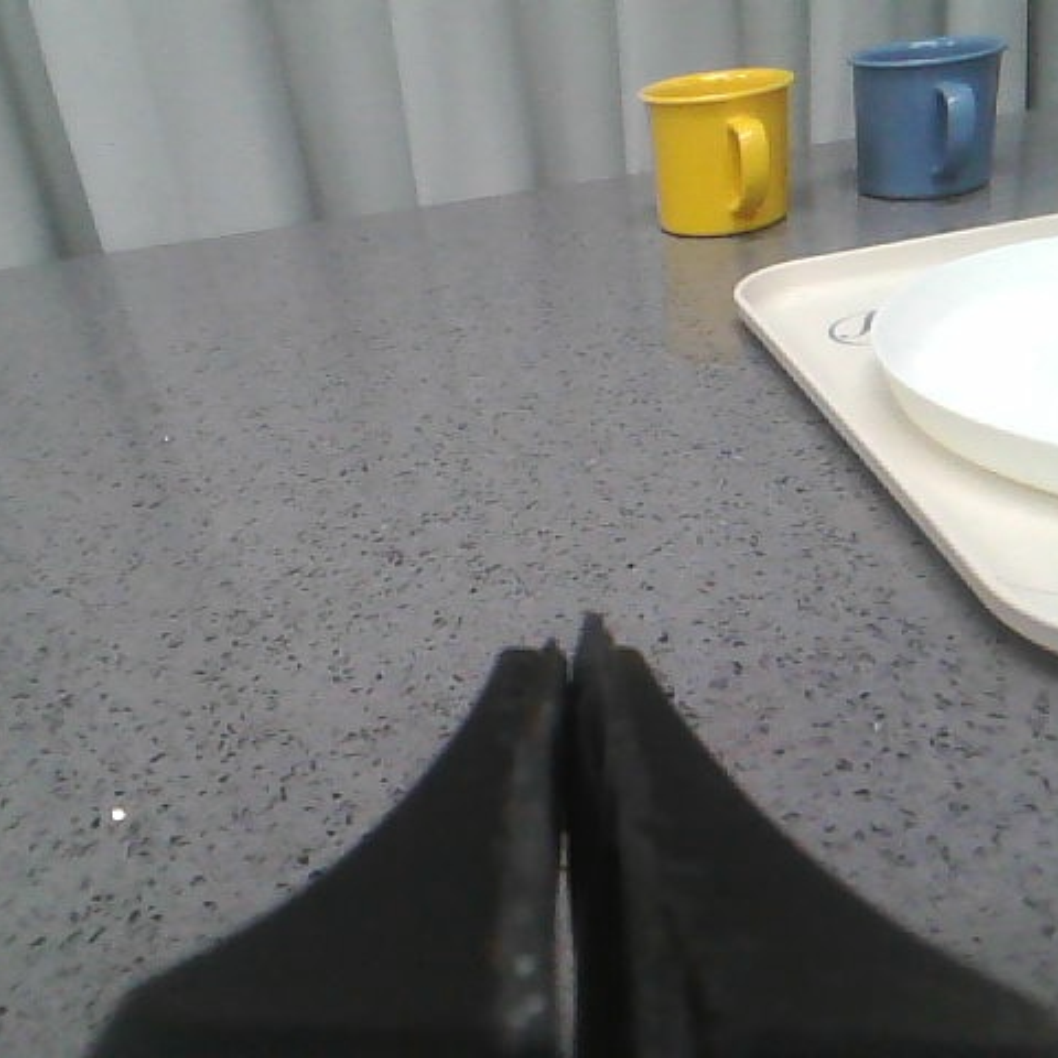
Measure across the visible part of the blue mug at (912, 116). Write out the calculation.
Physical span ≈ 6.6 cm
Endpoints: (856, 116), (995, 116)
Span in the image = 995 - 856 = 139 px
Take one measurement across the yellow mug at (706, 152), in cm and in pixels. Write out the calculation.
Physical span ≈ 6.4 cm
Endpoints: (655, 152), (787, 152)
Span in the image = 787 - 655 = 132 px
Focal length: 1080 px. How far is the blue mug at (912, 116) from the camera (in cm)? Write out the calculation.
Depth = focal length · physical span / span in the image = 1080 · 6.6 / 139 = 51.3 cm
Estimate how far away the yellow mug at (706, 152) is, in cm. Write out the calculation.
Depth = focal length · physical span / span in the image = 1080 · 6.4 / 132 = 52.4 cm
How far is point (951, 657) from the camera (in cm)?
22.9
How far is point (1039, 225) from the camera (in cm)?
44.5
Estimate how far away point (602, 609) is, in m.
0.261
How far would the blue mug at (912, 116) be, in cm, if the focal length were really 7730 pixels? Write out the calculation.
Depth = focal length · physical span / span in the image = 7730 · 6.6 / 139 = 367.0 cm
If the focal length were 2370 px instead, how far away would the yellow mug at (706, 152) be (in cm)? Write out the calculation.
Depth = focal length · physical span / span in the image = 2370 · 6.4 / 132 = 114.9 cm
